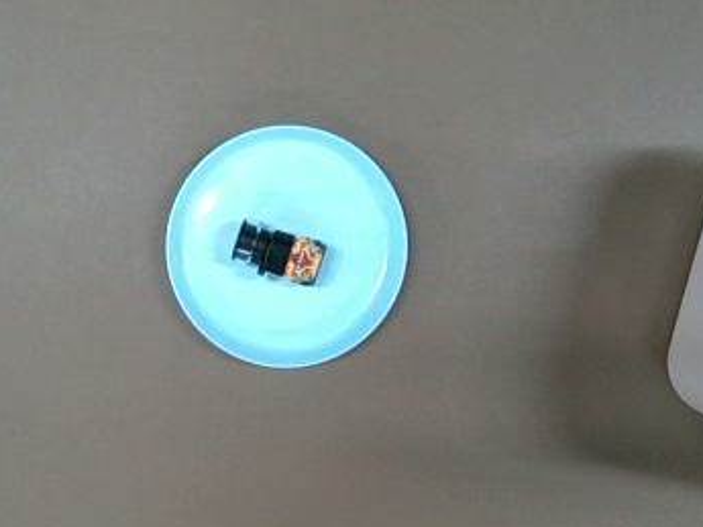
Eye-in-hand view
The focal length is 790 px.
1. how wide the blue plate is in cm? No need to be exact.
19 cm.
